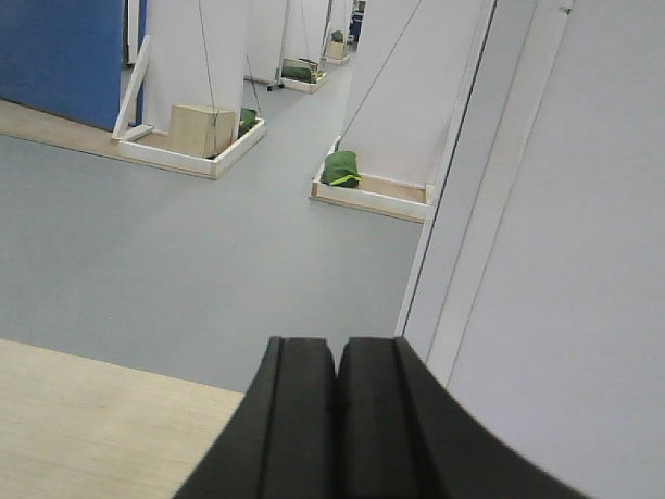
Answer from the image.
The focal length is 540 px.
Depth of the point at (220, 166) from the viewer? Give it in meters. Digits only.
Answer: 2.84
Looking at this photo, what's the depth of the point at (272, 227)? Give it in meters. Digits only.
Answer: 2.37
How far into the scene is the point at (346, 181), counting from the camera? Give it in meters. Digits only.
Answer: 2.79
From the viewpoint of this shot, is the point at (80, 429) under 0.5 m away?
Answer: nope
